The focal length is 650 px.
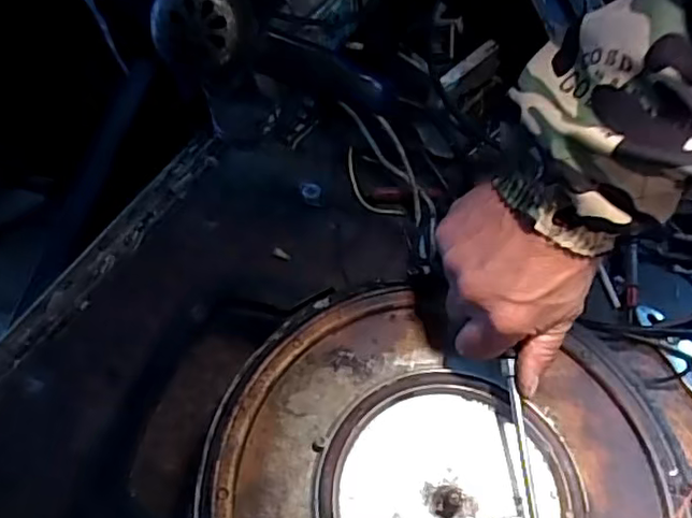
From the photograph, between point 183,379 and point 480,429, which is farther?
point 183,379

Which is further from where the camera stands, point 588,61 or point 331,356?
point 331,356

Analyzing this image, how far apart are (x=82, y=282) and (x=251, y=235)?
6.11 inches

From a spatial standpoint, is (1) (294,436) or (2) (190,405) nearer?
(1) (294,436)

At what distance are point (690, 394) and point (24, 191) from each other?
1518mm

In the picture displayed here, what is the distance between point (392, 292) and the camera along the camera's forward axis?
18.46 inches

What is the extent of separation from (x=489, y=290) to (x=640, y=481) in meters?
0.170

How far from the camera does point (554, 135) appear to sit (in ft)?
1.108

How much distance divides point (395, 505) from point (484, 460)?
0.065 m

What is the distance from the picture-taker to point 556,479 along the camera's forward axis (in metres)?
0.416

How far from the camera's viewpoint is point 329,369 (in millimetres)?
444

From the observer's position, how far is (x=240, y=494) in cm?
40.0

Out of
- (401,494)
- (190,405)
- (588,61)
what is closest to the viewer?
(588,61)

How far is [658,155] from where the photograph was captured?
1.071 ft

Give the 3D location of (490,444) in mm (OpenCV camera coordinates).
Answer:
(95, 123, 429)

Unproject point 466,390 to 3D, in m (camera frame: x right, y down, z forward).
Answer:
(0.081, 0.088, 0.435)

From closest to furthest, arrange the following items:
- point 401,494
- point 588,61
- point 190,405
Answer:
point 588,61, point 401,494, point 190,405

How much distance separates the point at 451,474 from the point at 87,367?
296mm

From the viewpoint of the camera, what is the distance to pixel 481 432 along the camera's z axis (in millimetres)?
433

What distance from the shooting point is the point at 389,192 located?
23.23 inches

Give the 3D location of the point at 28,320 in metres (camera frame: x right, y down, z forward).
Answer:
(-0.274, 0.053, 0.542)

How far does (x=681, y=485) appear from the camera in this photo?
0.415 m

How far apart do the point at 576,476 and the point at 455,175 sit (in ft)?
0.937
